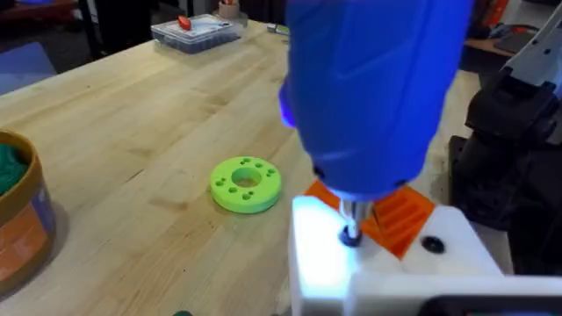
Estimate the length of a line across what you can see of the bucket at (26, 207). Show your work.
Real size ≈ 12.3 cm
Opposite edges: (27, 140), (27, 279)
Size in pixels = 279 - 140 = 139 px
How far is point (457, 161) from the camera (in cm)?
46.8
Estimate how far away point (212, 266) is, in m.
0.317
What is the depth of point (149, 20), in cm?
237.2
